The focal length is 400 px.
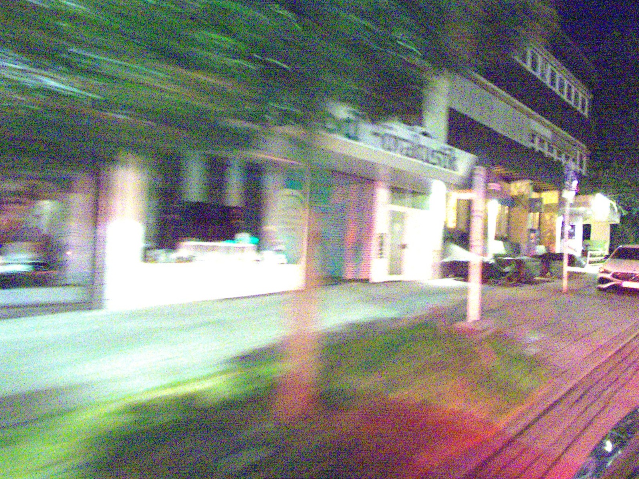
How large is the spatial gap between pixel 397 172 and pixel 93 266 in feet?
23.2

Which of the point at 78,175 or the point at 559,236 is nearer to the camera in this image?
the point at 78,175

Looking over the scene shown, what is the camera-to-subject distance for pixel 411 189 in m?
12.2

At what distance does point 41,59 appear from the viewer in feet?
4.27

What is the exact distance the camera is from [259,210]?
9.32m

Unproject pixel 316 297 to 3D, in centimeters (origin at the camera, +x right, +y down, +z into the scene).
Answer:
(-7, 114, 811)

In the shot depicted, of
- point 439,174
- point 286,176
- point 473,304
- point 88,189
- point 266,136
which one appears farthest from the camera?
point 286,176

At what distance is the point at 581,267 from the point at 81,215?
72.3ft

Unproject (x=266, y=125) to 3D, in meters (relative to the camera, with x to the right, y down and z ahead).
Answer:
(-0.39, -0.80, 2.88)

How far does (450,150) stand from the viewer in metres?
10.5

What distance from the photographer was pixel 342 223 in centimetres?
1222

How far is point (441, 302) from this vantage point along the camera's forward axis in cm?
830

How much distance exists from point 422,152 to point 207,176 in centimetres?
510

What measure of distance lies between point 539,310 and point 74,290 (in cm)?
856

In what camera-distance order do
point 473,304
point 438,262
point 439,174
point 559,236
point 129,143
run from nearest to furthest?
point 129,143 < point 473,304 < point 439,174 < point 438,262 < point 559,236

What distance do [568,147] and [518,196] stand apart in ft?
17.8

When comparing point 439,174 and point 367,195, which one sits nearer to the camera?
point 439,174

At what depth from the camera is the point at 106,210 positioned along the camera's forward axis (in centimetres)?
649

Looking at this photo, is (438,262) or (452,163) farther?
(438,262)

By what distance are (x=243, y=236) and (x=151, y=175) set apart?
226 cm

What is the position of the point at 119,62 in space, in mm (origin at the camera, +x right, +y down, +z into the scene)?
(-675, -575, 1306)

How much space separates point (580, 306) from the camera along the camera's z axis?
892cm

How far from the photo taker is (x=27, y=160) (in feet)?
6.23
